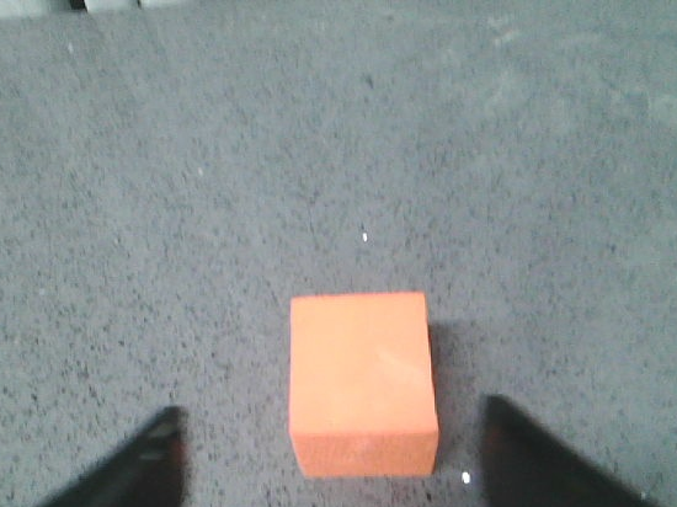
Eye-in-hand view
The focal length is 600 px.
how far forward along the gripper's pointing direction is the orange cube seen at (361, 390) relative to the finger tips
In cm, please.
About 11.3 cm.
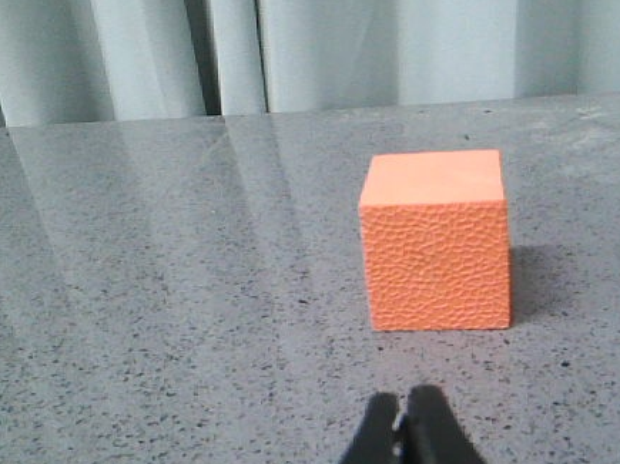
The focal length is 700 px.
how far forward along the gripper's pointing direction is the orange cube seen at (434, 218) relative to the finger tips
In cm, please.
About 16.5 cm.
